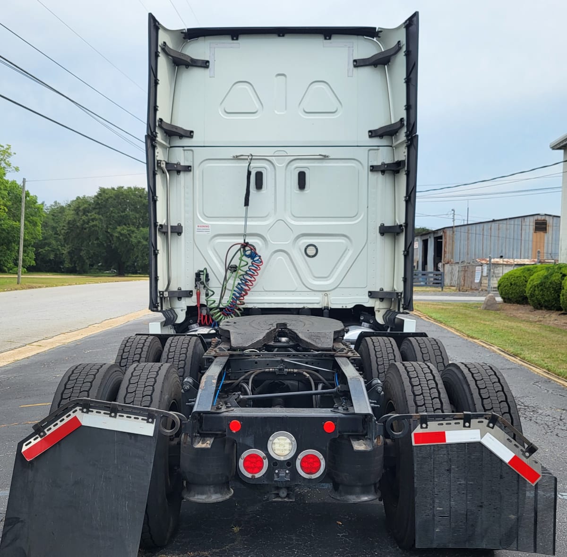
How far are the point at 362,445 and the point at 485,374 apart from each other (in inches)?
40.7

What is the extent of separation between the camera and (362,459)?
2.72 m

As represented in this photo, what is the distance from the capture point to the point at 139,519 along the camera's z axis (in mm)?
2531

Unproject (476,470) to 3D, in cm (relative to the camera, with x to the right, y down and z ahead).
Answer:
(95, 94, 268)

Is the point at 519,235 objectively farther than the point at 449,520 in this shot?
Yes

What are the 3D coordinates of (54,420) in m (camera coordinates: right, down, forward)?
(-1.08, 0.67, 2.60)

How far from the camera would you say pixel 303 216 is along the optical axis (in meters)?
5.38

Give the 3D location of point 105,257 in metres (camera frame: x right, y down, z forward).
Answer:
(-25.18, -2.97, 77.44)

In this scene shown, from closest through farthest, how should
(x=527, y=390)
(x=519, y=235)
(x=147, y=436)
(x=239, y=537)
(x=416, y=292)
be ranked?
(x=147, y=436)
(x=239, y=537)
(x=527, y=390)
(x=416, y=292)
(x=519, y=235)

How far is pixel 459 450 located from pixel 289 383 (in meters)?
1.59

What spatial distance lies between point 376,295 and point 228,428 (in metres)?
2.87

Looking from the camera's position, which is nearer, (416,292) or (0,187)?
(416,292)

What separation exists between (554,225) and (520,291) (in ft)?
72.4

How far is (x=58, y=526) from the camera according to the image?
8.36 feet

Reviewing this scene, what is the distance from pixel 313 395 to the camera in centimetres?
349

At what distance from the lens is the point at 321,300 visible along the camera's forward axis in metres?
5.40

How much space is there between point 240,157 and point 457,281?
3547 cm

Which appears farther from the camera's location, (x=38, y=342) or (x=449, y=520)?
(x=38, y=342)

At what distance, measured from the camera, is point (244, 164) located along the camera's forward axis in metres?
5.33

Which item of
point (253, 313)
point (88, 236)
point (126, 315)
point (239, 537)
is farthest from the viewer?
point (88, 236)

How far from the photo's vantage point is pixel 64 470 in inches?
102

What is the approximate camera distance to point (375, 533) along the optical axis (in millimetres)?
3314

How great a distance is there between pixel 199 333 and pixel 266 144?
1.95 meters
